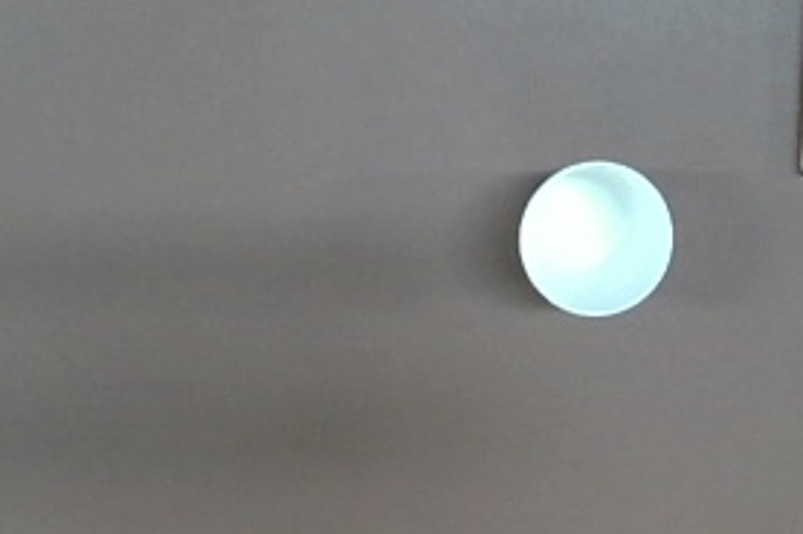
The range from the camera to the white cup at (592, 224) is 61.5 centimeters.
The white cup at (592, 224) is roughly 8.0 centimeters across.
